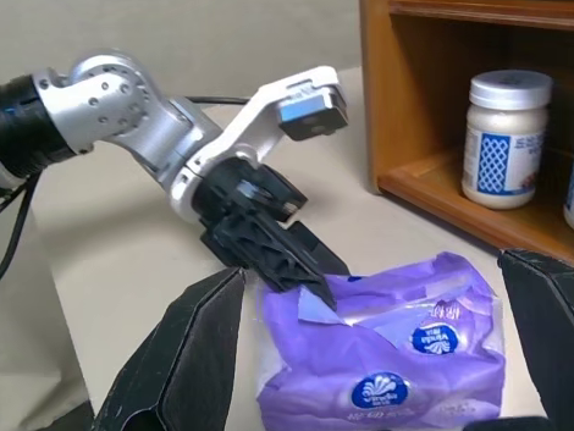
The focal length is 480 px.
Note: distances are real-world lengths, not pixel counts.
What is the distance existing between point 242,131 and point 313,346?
0.485ft

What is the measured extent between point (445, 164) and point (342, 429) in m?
0.297

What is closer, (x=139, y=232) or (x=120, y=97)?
(x=120, y=97)

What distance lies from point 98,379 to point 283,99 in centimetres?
19.5

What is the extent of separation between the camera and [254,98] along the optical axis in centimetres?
30.0

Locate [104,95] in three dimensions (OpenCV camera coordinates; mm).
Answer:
(-110, -72, 302)

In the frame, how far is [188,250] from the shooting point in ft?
1.278

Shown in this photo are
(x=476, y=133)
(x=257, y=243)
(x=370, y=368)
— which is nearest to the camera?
(x=370, y=368)

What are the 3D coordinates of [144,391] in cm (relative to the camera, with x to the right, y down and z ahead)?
(-2.0, 2.5, 6.9)

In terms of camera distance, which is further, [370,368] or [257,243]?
[257,243]

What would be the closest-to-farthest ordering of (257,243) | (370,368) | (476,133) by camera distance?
(370,368), (257,243), (476,133)

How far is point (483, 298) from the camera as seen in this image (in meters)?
0.216

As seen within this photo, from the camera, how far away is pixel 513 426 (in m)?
0.057

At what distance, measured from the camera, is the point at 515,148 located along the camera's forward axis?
1.099 feet

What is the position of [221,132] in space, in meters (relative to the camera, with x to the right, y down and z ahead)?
(-0.043, -0.056, 0.334)

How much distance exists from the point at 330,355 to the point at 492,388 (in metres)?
0.069

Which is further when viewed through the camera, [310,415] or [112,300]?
[112,300]

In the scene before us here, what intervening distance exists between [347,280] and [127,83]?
0.183 m

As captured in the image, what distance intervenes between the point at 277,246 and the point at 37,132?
0.166 metres

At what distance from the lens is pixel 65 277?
14.57 inches

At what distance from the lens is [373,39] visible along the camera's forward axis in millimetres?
376

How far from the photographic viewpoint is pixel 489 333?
0.203 meters

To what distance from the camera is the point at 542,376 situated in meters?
0.083
